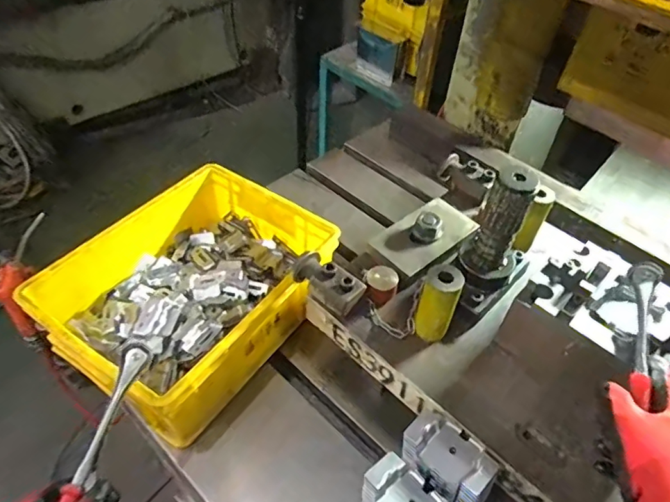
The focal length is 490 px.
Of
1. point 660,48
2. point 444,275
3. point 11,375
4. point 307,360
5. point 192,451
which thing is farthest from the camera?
point 11,375

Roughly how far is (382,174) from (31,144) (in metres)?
2.111

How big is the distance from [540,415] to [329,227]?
1.192 feet

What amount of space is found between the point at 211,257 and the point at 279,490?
0.348 meters

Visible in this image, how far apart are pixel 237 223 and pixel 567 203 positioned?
1.971 ft

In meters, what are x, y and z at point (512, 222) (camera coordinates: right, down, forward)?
(0.200, -0.032, 0.541)

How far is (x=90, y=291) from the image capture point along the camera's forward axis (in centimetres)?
69.6

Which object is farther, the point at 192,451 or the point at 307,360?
the point at 307,360

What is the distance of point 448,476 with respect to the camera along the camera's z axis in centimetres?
46.7

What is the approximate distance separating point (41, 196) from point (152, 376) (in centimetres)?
240.1

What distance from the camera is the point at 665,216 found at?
1099mm

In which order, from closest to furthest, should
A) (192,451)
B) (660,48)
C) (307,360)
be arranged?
(660,48)
(192,451)
(307,360)

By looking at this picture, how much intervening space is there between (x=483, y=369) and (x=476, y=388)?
1.02 inches

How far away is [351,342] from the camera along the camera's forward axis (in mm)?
598

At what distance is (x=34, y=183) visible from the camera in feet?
8.231

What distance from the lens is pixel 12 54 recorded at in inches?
89.20

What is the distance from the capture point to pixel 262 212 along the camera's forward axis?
77.4cm

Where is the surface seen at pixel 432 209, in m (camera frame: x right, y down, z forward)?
(0.141, -0.059, 0.697)

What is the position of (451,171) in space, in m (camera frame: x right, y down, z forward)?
(0.187, -0.126, 0.774)

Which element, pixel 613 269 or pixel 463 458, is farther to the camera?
pixel 613 269

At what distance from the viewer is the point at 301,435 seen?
2.066 feet

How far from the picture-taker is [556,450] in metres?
0.495

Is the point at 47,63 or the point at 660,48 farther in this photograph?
the point at 47,63
